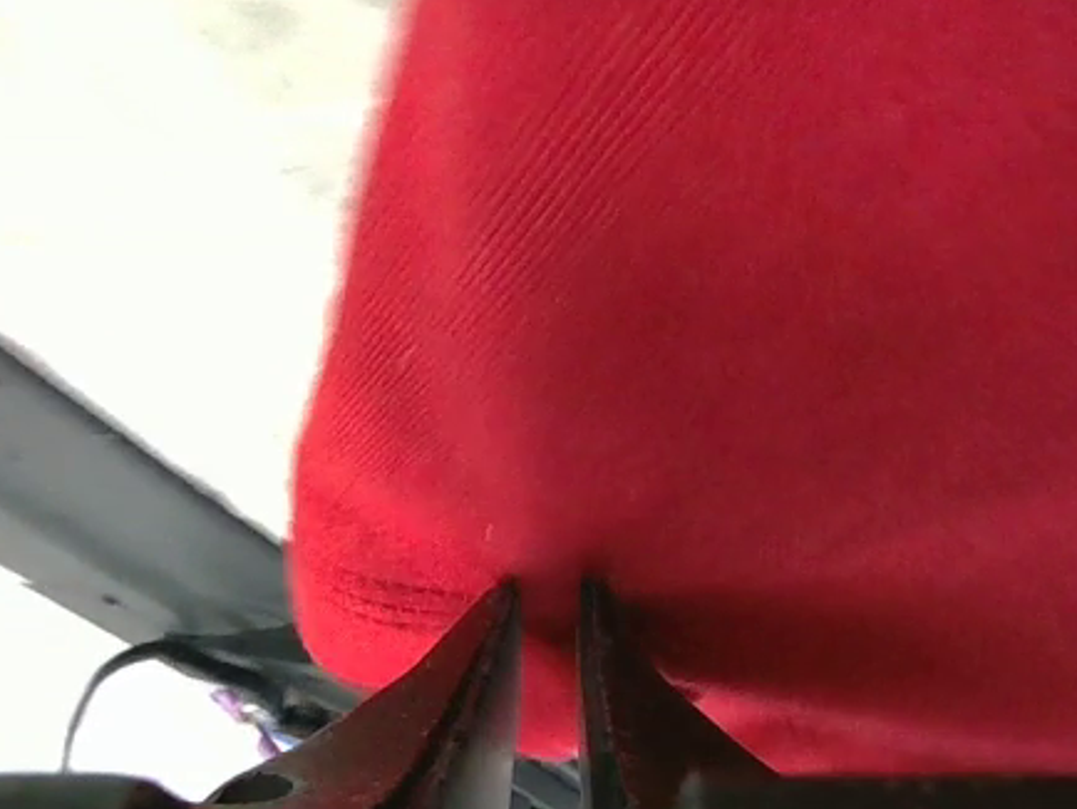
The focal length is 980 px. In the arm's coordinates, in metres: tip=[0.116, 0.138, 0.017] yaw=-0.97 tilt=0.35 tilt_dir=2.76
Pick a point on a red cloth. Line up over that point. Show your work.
Red cloth: pixel (849, 276)
Spot straight below the gripper: (546, 610)
Offset right in the picture ~ 0.028 m
Offset up in the picture ~ 0.078 m
Picture right, in the arm's axes = (cos(yaw), sin(yaw)) = (cos(-0.97), sin(-0.97)) = (0.565, -0.825)
Picture up, in the arm's axes = (-sin(yaw), cos(yaw)) = (0.825, 0.565)
Move = offset right * picture right + offset up * picture up = 0.028 * (0.565, -0.825) + 0.078 * (0.825, 0.565) = (0.080, 0.021) m
New position = tip + move = (0.116, 0.138) + (0.080, 0.021) = (0.196, 0.159) m
Length of the move = sqrt(0.080**2 + 0.021**2) = 0.083 m
Lined up before the move (within 0.02 m)? 0.083 >= 0.02, so no
